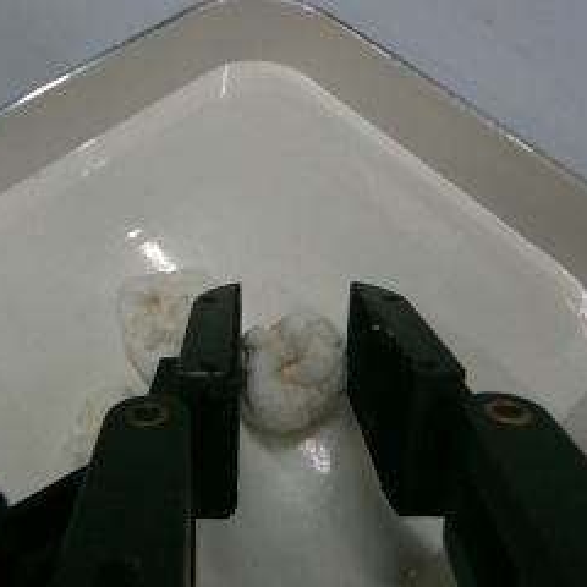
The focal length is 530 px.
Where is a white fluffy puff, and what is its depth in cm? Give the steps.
Location: (297, 355)
Opposite edges: (294, 314), (294, 429)
Apparent span = 429 − 314 = 115 px
Real span ≈ 2.0 cm
Depth = focal length × real span ÷ apparent span = 530 × 2.0 ÷ 115 = 9.2 cm
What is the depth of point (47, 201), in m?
0.144
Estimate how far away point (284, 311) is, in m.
0.123
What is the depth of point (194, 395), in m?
0.069
